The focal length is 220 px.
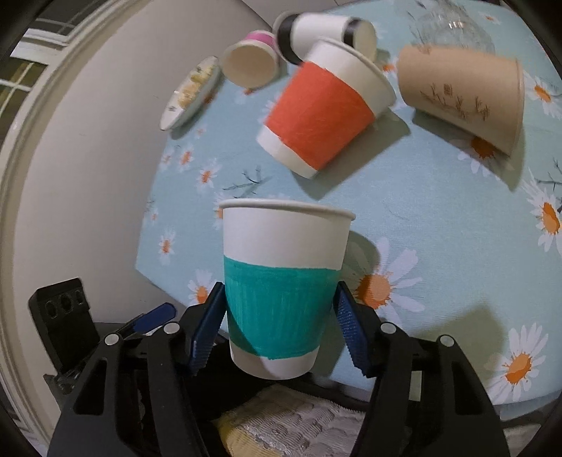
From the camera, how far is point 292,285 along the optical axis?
0.294ft

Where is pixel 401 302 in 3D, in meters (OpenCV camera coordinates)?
(0.077, 0.043, 0.115)

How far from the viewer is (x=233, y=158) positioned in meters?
0.25

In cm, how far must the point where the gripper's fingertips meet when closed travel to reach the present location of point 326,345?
5.6

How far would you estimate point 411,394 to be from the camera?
0.09m

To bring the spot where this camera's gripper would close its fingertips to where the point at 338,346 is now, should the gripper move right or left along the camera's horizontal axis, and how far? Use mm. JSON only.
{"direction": "right", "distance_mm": 41}

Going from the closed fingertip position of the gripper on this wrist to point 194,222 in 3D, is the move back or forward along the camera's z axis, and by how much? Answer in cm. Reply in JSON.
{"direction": "forward", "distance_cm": 14.3}

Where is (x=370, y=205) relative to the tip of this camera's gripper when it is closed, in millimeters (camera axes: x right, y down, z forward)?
(63, -56, 11)

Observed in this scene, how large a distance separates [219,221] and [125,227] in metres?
0.57

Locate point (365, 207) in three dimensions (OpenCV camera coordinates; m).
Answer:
(0.061, -0.018, 0.143)

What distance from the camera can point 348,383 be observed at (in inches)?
4.75

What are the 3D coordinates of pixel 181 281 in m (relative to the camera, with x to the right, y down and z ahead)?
(-0.133, 0.065, 0.268)

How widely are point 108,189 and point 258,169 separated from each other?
2.051 feet

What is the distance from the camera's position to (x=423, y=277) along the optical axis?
0.11 metres

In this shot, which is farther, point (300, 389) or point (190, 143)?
point (300, 389)

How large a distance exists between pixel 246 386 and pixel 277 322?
39.0 cm

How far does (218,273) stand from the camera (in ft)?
0.73

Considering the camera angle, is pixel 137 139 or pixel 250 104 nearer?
pixel 250 104

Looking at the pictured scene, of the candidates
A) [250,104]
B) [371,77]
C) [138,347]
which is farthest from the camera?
[250,104]

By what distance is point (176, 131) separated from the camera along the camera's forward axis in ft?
1.38

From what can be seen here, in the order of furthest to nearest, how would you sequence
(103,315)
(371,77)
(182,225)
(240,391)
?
(103,315) → (240,391) → (182,225) → (371,77)

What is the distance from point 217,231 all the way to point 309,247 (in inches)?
6.62

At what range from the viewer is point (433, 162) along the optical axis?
0.12 metres

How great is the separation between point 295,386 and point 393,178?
1.680 feet

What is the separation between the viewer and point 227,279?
102 mm

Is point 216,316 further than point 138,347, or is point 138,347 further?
point 216,316

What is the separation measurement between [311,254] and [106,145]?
77.3 cm
